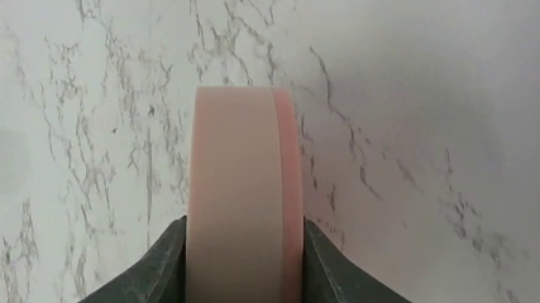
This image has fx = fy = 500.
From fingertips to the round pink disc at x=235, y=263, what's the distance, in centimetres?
3.1
